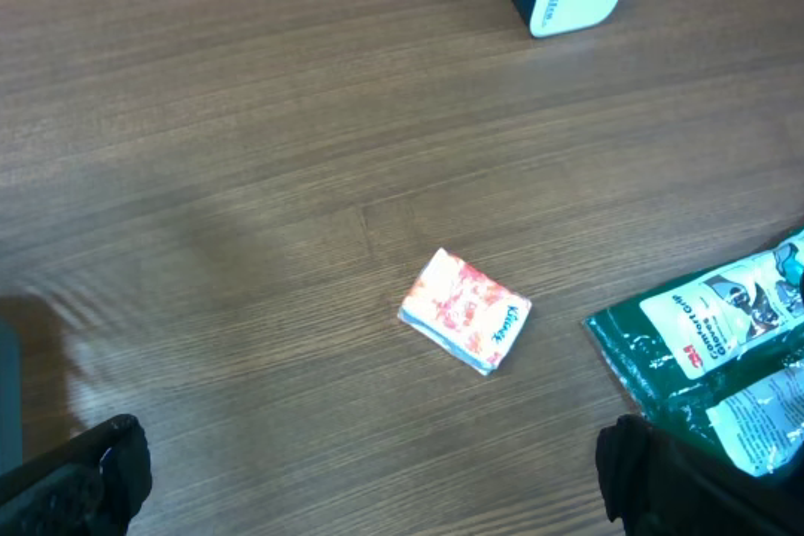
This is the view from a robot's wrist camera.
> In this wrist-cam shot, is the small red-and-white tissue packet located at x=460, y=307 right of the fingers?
Yes
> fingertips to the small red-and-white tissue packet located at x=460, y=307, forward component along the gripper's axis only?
Approx. 20.2 cm
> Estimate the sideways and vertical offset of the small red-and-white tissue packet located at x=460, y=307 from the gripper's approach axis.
5.2 cm to the right and 8.9 cm down
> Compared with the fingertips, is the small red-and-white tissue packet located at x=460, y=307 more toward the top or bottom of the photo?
Top
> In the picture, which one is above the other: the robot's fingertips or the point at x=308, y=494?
The robot's fingertips
